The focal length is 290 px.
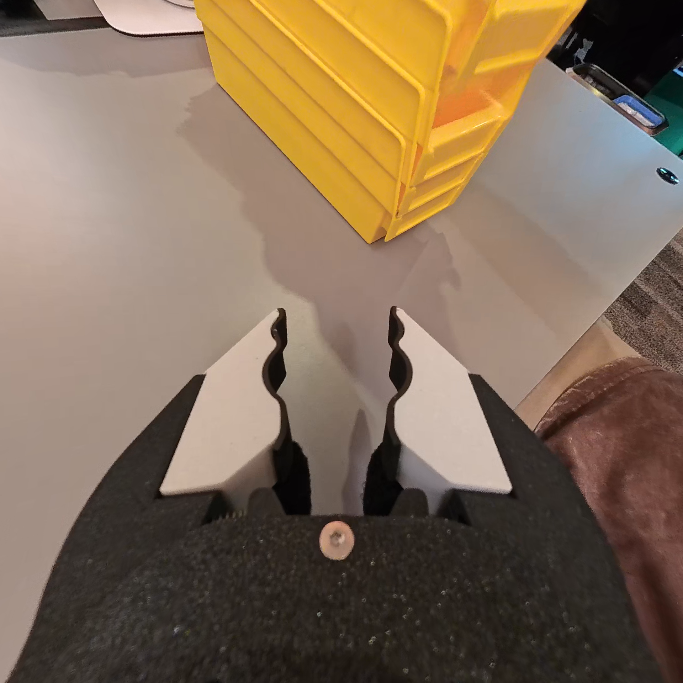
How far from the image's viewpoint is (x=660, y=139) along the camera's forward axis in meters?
1.601

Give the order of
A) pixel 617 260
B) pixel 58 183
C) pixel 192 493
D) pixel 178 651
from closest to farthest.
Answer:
pixel 178 651 → pixel 192 493 → pixel 58 183 → pixel 617 260

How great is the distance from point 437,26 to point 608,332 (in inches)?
13.52

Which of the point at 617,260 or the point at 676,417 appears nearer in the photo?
the point at 676,417

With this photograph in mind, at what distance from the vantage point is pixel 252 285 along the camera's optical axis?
0.231m

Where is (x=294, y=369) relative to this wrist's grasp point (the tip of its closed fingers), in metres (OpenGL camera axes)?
(-0.035, -0.035, -0.058)

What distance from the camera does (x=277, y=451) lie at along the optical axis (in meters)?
0.069

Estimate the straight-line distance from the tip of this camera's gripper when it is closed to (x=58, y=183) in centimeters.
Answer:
27.0

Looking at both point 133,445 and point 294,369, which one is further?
point 294,369

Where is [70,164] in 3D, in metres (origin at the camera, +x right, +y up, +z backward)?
(-0.229, 0.150, -0.243)

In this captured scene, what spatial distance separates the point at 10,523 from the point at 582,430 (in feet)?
1.332

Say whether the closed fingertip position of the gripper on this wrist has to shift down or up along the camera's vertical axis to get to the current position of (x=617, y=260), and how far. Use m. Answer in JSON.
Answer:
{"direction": "up", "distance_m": 0.078}

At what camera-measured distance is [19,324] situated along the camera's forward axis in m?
0.188

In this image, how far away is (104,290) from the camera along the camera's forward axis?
0.207 meters

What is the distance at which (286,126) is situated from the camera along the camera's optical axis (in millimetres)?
264

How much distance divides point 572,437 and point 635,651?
273mm

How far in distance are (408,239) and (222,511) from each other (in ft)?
0.900

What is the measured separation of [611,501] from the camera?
23.2cm

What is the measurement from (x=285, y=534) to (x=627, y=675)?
0.052 m

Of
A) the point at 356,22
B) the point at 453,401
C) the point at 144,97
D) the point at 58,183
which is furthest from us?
the point at 144,97

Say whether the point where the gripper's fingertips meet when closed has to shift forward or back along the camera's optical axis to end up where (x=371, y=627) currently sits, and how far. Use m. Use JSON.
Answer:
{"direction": "back", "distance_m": 0.112}

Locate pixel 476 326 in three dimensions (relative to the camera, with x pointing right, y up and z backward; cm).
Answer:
(12.0, 1.3, -25.6)

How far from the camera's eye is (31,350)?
18.3 centimetres

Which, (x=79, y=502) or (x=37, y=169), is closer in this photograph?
(x=79, y=502)

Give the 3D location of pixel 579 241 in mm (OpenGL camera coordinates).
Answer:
(274, 115, -329)

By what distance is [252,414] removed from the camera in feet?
0.257

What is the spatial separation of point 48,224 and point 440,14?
288 mm
